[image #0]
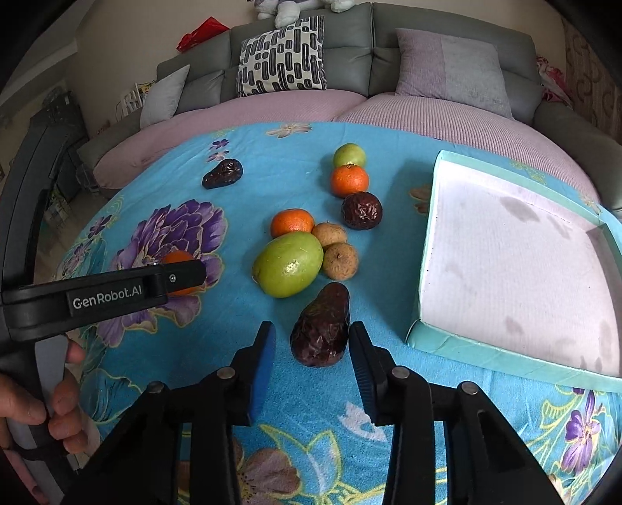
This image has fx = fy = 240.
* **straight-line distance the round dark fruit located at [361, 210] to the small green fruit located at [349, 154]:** 10.1 cm
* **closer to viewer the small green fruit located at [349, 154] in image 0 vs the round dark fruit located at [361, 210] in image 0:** The round dark fruit
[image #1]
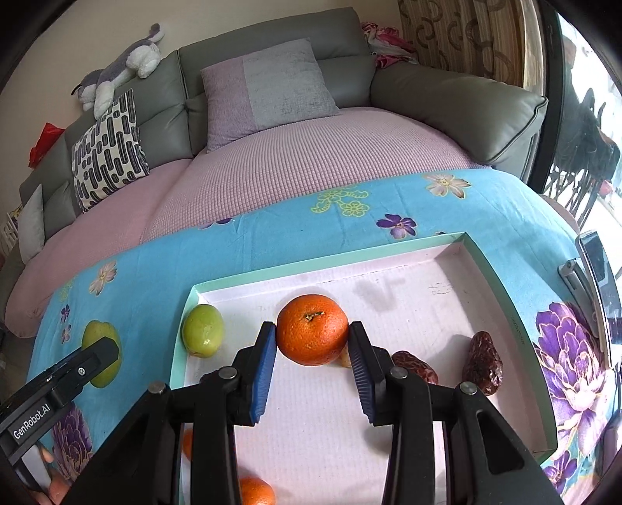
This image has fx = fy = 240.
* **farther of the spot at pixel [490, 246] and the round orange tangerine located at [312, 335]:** The spot at pixel [490, 246]
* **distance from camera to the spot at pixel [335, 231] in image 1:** 27.6 cm
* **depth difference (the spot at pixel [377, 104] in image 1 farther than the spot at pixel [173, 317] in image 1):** 43.0 cm
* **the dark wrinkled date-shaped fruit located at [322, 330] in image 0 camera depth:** 11.4 cm
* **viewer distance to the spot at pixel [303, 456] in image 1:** 13.2 cm
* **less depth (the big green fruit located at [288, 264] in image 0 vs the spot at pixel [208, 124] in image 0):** The big green fruit located at [288, 264] in image 0
